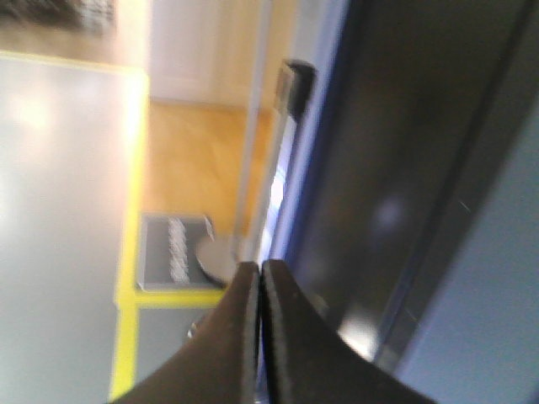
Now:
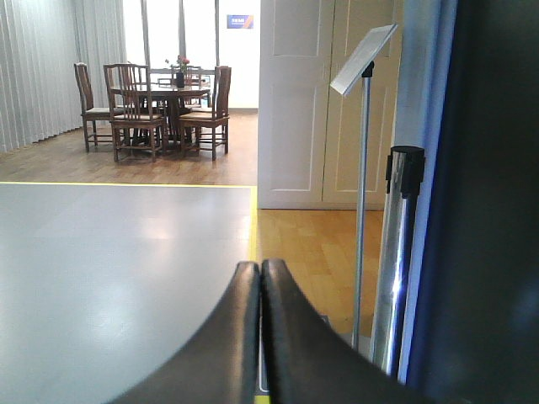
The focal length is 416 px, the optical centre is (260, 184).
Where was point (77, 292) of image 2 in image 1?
out of view
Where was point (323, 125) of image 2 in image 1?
[224, 14]
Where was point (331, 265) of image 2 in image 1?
[218, 164]
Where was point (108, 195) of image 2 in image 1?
out of view
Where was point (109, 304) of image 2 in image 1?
out of view
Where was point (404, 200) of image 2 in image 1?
[291, 118]
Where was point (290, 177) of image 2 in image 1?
[183, 67]
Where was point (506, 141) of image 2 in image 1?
[392, 70]
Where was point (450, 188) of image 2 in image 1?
[336, 107]
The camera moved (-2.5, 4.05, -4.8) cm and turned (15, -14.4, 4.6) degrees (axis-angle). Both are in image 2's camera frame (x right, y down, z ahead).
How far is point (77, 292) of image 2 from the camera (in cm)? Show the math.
Match in image 1: out of view, so can't triangulate
Depth ≈ 191.9 cm
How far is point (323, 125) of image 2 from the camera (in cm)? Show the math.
Match in image 1: (224, 14)
Lens distortion: small
With the camera's turn undone = (224, 14) rotated by (-15, 14.4, -4.6) degrees = (320, 130)
Parallax in y = 130 − 125 = 5 px, too small to triangulate
Depth ≈ 263.5 cm
